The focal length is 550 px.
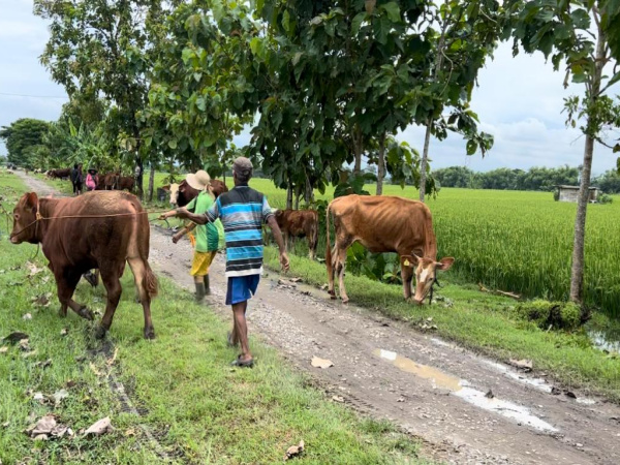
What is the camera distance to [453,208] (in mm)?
24194

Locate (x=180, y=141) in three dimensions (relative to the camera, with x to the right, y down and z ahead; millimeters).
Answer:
(-4380, -3090, 18506)

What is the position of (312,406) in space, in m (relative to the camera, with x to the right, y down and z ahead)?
(0.02, 1.34, 4.23)

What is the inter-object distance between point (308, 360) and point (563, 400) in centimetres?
237

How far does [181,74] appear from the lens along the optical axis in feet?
64.4

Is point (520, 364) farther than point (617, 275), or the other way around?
point (617, 275)

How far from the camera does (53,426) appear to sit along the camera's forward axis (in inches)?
143

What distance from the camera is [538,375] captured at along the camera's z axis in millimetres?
5460

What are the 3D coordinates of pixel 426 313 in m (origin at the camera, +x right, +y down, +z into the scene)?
(1.56, 1.09, 7.41)

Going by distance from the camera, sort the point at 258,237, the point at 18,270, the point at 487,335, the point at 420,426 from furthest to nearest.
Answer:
1. the point at 18,270
2. the point at 487,335
3. the point at 258,237
4. the point at 420,426

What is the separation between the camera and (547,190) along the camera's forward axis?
2628 inches

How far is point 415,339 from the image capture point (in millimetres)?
6494

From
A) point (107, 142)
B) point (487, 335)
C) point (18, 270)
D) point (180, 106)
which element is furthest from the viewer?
point (107, 142)

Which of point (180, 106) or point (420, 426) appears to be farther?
point (180, 106)

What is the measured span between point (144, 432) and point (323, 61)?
26.2 ft

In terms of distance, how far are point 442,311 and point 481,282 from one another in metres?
3.39

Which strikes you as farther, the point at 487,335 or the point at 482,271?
the point at 482,271

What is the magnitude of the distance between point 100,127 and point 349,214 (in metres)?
20.9

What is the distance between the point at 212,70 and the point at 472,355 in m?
11.4

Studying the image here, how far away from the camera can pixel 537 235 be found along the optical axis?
13.8m

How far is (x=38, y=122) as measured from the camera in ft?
254

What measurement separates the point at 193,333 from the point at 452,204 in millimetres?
23394

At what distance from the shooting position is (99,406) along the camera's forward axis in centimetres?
402
